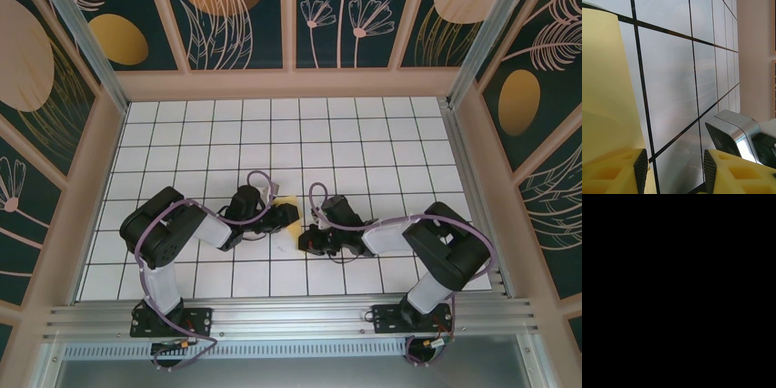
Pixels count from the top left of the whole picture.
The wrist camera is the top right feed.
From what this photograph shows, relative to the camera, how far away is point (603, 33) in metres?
0.085

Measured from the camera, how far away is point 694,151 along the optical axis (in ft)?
0.650

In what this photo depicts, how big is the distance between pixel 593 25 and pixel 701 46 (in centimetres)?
16.2

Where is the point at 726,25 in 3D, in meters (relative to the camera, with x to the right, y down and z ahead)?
(0.109, -0.164, 0.370)

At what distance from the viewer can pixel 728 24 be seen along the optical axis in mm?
399

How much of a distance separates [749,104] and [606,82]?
0.613m

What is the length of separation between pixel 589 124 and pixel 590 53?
0.035m

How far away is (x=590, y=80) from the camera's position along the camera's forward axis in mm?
77

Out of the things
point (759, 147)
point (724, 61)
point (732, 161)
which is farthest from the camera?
point (724, 61)

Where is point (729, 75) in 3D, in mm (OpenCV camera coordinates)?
(123, -52, 396)

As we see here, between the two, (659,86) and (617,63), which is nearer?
(617,63)

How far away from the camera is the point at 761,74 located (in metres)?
0.582

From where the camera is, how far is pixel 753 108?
61.2cm

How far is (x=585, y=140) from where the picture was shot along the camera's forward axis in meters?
0.074

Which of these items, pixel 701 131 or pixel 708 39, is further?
pixel 708 39

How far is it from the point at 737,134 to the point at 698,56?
0.128 meters

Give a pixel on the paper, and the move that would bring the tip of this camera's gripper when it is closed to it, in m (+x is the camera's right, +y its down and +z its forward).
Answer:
(585,81), offset (-0.043, -0.042, -0.019)

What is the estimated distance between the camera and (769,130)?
113 mm
